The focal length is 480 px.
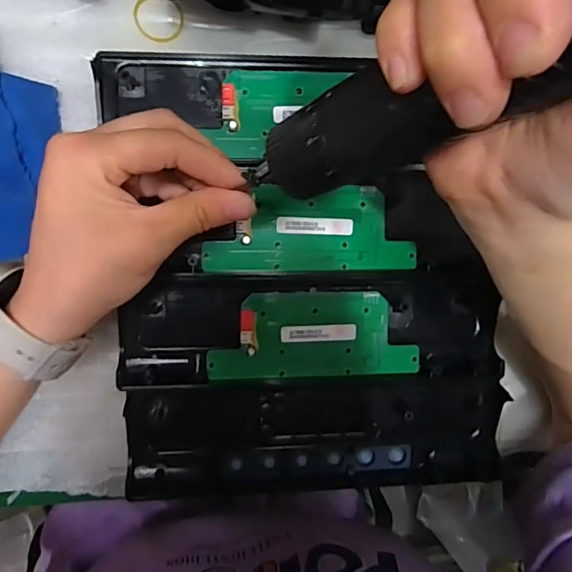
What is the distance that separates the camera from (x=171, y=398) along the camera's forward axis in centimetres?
31.4

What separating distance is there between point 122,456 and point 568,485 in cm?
26.5

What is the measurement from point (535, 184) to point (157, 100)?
0.23 metres

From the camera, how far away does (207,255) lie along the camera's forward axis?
30.0 centimetres

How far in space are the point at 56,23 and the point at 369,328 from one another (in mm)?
272

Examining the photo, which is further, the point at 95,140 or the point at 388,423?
the point at 388,423

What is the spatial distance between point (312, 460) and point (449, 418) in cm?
9.9

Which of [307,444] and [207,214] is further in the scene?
[307,444]

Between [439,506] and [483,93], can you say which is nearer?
[483,93]

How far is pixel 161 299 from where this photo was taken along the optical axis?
12.25 inches

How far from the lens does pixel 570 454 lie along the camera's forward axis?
0.30 m

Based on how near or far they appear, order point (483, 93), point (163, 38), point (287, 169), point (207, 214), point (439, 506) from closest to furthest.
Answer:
point (483, 93), point (287, 169), point (207, 214), point (163, 38), point (439, 506)

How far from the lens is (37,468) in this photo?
30.6 centimetres

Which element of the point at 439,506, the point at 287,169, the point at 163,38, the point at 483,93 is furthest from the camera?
the point at 439,506

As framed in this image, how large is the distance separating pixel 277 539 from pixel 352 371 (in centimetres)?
11.2

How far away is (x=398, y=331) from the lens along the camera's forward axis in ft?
1.10

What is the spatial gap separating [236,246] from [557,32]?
8.45 inches

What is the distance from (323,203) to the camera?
0.31 metres

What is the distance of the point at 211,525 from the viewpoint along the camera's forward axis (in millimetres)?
327

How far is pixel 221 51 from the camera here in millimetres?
298

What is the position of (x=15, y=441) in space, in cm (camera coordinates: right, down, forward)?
(-16.9, 9.7, 29.6)

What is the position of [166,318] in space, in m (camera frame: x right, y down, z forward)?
(-0.078, 0.021, 0.311)

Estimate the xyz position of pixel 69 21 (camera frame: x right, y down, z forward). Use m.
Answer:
(-0.133, -0.162, 0.284)
